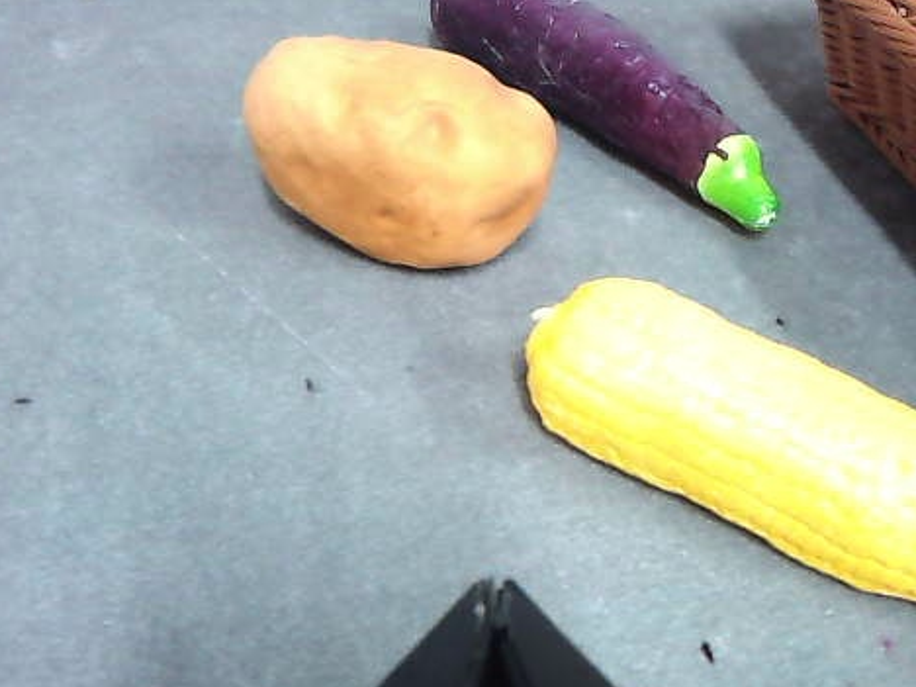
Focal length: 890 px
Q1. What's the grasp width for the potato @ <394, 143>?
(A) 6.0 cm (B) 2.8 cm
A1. A

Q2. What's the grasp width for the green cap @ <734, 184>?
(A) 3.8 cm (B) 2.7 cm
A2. B

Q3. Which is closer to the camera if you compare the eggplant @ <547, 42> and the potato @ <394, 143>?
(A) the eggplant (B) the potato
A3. B

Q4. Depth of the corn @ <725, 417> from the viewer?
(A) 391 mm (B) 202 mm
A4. B

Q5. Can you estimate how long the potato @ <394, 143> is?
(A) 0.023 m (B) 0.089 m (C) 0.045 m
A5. B

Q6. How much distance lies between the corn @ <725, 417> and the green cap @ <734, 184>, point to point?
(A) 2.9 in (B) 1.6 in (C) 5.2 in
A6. C

